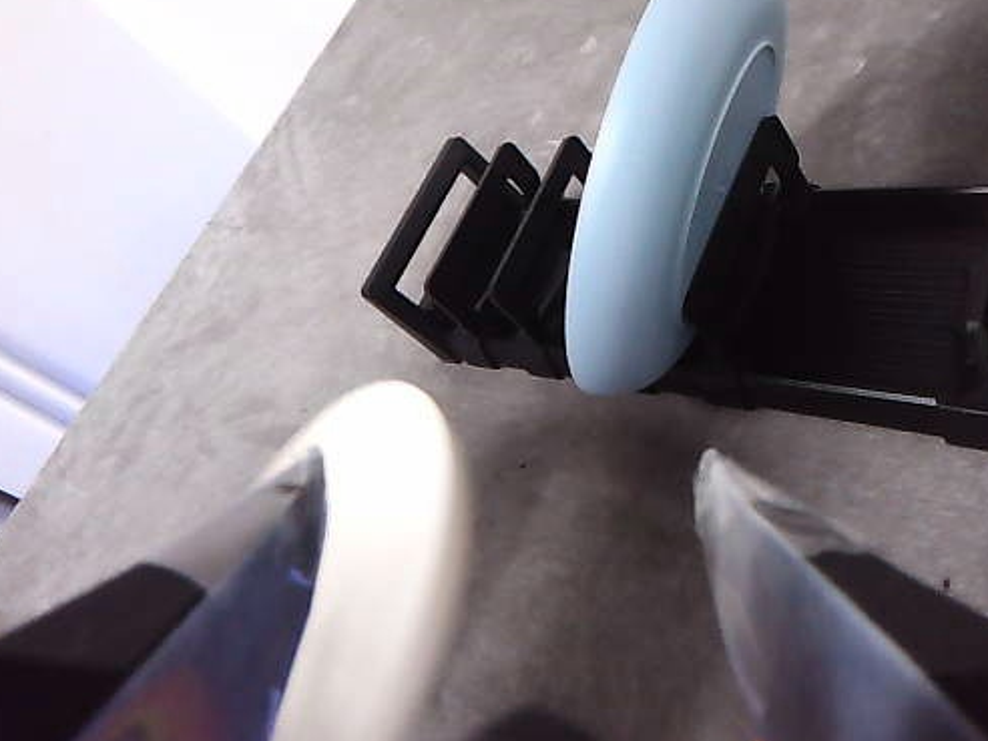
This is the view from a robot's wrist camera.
Compute the displacement from the fingertips to the blue plate seen at (669, 155) in the end-effector frame.
1: right by 5.1 centimetres; up by 1.0 centimetres; forward by 18.1 centimetres
2: left by 5.1 centimetres; up by 1.0 centimetres; forward by 18.1 centimetres
1
Give the straight-line distance between the rack seen at (862, 296) and the tool tip.
1: 21.9 centimetres
2: 31.6 centimetres
3: 10.5 centimetres
4: 15.1 centimetres
2
